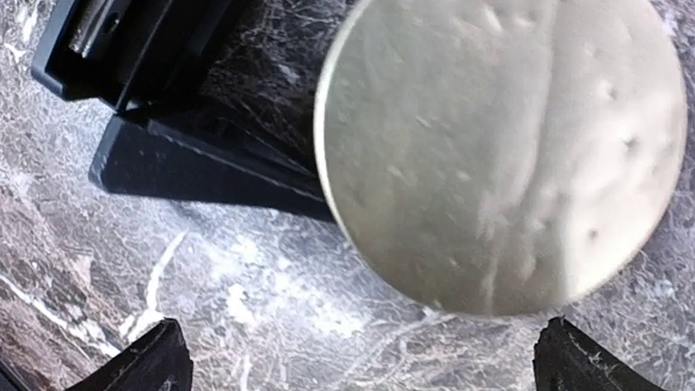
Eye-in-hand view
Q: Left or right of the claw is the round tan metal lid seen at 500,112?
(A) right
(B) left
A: A
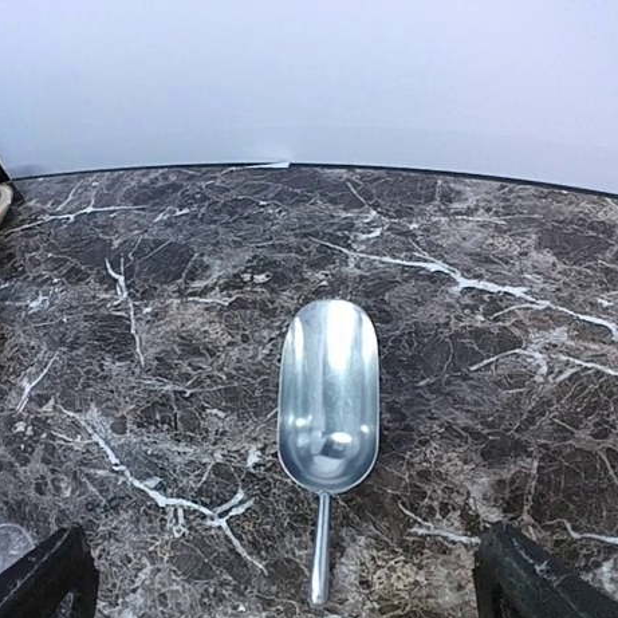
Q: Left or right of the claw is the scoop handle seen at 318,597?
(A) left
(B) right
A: B
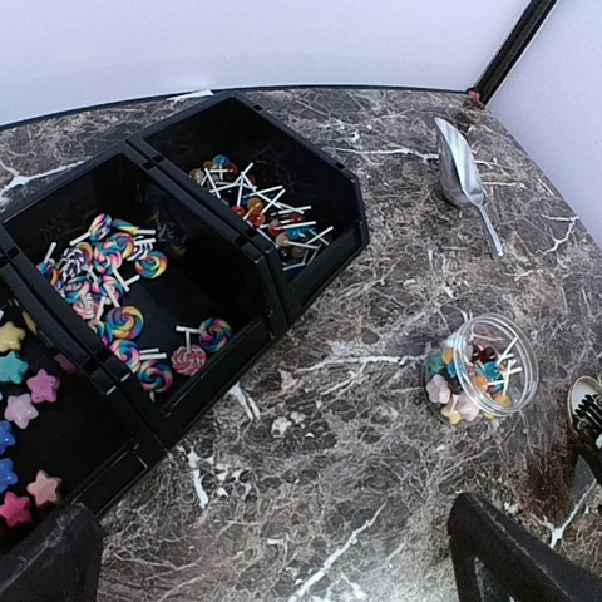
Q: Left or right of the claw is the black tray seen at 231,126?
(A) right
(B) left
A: B
